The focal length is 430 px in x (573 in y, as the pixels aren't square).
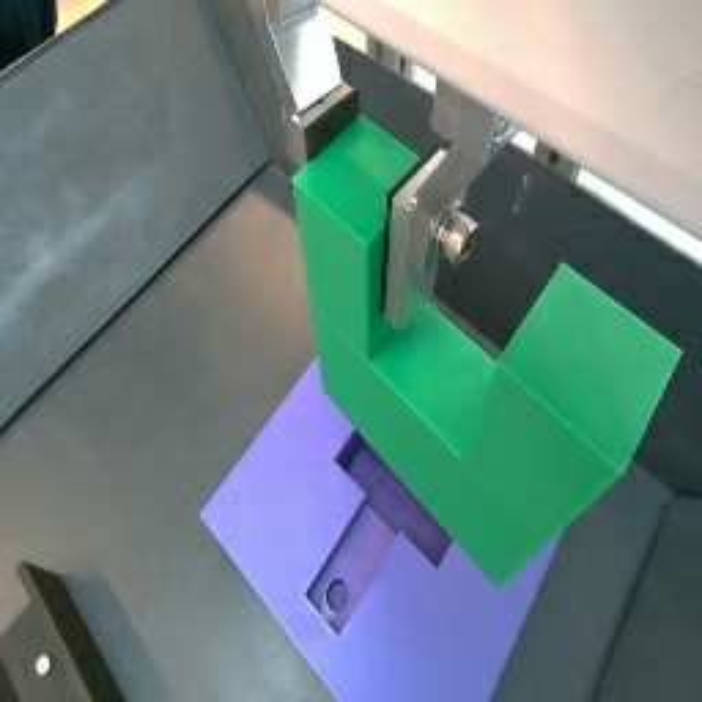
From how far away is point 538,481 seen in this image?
113 mm

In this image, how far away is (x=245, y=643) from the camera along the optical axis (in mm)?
360

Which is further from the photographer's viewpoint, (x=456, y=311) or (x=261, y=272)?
(x=261, y=272)

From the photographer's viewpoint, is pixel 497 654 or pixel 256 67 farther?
pixel 256 67

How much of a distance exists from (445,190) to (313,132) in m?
0.044

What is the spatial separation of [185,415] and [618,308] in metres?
0.417

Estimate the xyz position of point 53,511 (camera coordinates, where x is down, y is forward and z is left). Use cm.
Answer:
(11.8, 41.3, 28.2)

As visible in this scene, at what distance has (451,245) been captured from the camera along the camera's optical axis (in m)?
0.112

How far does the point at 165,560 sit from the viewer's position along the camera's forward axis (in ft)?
1.277

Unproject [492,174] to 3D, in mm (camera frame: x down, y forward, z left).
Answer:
(-109, 349, -122)

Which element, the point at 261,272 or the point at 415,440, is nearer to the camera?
the point at 415,440

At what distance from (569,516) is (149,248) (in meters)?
0.512

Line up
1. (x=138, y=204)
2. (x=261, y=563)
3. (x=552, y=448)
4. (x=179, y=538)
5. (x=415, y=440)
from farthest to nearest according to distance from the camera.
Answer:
(x=138, y=204) > (x=179, y=538) > (x=261, y=563) > (x=415, y=440) > (x=552, y=448)

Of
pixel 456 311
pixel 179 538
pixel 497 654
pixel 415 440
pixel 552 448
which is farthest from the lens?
pixel 456 311

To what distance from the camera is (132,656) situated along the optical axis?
36.0 cm

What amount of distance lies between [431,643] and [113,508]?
0.308 m

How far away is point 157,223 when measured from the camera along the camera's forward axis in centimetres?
51.6

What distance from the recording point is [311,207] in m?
0.127

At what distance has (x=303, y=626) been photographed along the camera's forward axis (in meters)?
0.314

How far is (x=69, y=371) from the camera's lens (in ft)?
1.556

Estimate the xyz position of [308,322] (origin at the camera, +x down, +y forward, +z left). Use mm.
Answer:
(-24, 481, 39)

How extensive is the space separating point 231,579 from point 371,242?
1.093ft
